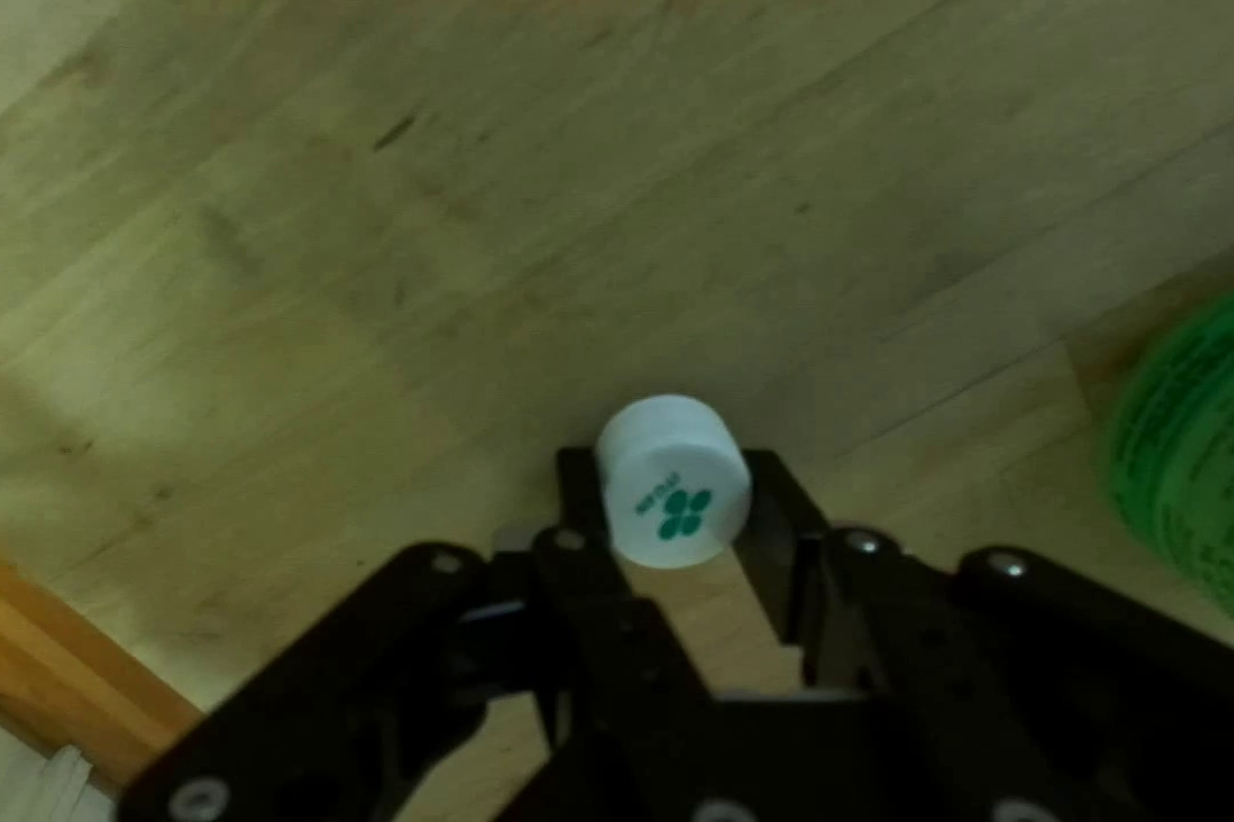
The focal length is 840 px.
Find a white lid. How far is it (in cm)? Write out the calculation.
Pixel: (673, 470)
Endpoints: (659, 395), (691, 564)
Span in the image = sqrt((691 - 659)^2 + (564 - 395)^2) = 172 px
Real span ≈ 3.3 cm
Depth = focal length * real span / span in the image = 840 * 3.3 / 172 = 16.1 cm
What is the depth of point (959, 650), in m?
0.094
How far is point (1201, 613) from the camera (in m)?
0.198
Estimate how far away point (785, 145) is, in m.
0.142
